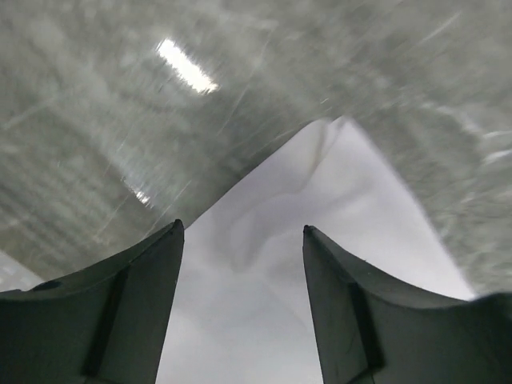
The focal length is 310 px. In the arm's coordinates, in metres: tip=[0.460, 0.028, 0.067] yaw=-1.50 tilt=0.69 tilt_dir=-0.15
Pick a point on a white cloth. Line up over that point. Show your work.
White cloth: at (241, 330)
Going straight down, the gripper lands at: (232, 205)
Offset right in the picture ≈ 0.007 m
Offset up in the picture ≈ -0.092 m
Picture right, in the arm's axes = (cos(yaw), sin(yaw)) = (cos(-1.50), sin(-1.50)) = (0.071, -0.997)
Picture up, in the arm's axes = (-sin(yaw), cos(yaw)) = (0.997, 0.071)
Move = offset right · picture right + offset up · picture up = 0.007 · (0.071, -0.997) + (-0.092) · (0.997, 0.071) = (-0.091, -0.014) m
Target = tip + move = (0.460, 0.028) + (-0.091, -0.014) = (0.369, 0.014) m
Length of the move = √((-0.091)² + (-0.014)²) = 0.092 m
Lined up to begin with (within 0.02 m)? 0.092 ≥ 0.02, so no
